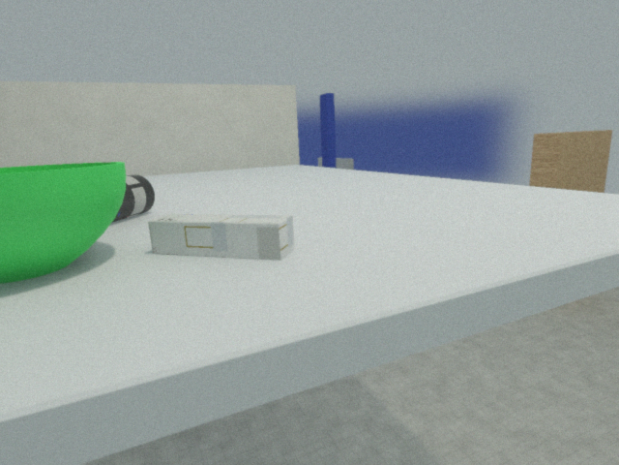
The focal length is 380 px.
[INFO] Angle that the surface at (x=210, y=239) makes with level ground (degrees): 90
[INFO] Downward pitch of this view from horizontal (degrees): 14
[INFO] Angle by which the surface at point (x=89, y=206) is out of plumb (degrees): 21
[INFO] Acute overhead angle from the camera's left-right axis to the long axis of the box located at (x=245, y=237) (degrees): 17
